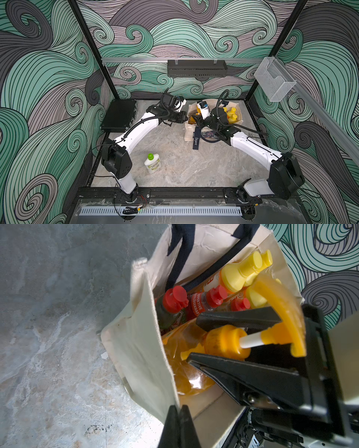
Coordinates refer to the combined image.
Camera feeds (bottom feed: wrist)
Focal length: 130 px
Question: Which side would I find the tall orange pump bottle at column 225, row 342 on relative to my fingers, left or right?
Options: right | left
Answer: right

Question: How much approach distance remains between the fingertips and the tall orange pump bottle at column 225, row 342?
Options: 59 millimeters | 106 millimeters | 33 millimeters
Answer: 33 millimeters

